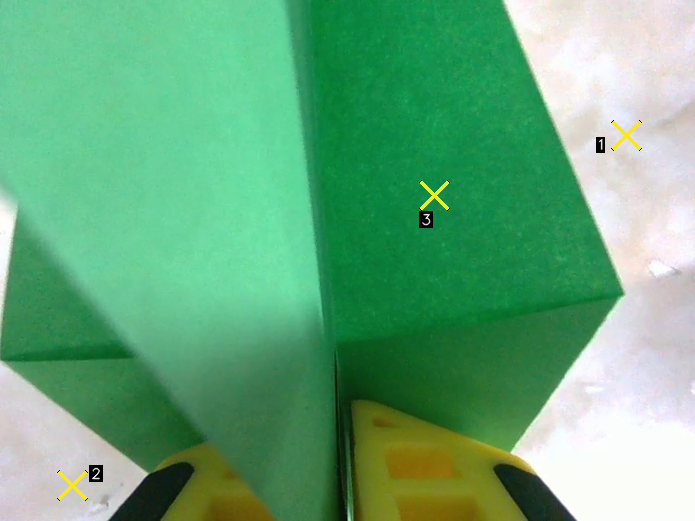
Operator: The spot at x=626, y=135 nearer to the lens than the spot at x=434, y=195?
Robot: no
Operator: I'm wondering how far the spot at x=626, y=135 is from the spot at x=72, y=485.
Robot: 7in
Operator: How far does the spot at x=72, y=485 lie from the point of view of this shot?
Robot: 4in
